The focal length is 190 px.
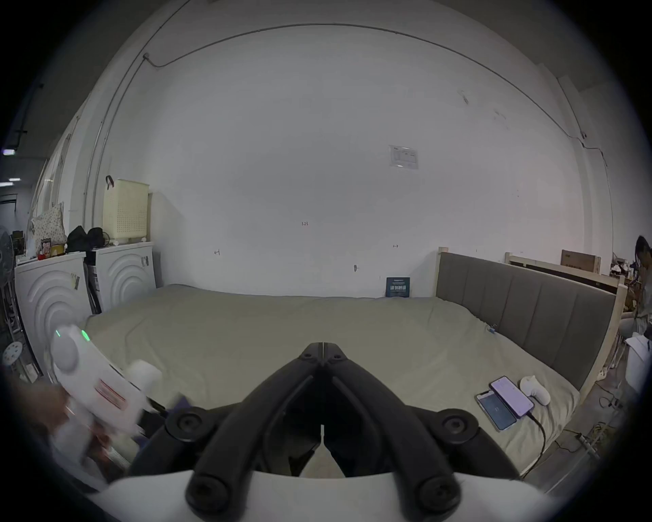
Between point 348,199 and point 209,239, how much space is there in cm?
100.6

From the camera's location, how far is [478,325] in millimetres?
635

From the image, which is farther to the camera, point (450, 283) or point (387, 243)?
point (387, 243)

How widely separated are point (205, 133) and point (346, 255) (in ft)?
4.755

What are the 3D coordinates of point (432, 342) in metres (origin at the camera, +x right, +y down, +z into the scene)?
(0.393, 0.299, 0.606)

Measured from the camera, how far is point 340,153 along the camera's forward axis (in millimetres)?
1142

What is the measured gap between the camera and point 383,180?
116.7 centimetres

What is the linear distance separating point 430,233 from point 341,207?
642 millimetres

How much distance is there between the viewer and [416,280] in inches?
49.30

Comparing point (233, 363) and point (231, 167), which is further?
point (231, 167)

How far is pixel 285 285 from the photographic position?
4.100ft

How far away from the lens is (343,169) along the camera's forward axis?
1.158 m

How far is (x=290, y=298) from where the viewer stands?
1.139 metres

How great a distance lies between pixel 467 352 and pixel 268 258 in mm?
1179

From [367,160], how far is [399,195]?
316 millimetres

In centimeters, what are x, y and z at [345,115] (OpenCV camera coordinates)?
(13.5, -102.4, 109.8)

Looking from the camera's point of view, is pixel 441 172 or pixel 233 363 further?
pixel 441 172

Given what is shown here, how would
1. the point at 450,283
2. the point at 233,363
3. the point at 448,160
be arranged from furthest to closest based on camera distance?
1. the point at 448,160
2. the point at 450,283
3. the point at 233,363

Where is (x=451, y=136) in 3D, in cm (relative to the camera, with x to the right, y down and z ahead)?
(98.5, -98.2, 110.3)

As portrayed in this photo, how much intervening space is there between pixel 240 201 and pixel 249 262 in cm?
42.1

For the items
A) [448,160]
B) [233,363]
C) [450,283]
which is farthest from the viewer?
[448,160]

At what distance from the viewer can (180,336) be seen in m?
0.567

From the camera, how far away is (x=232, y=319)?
77.7 cm
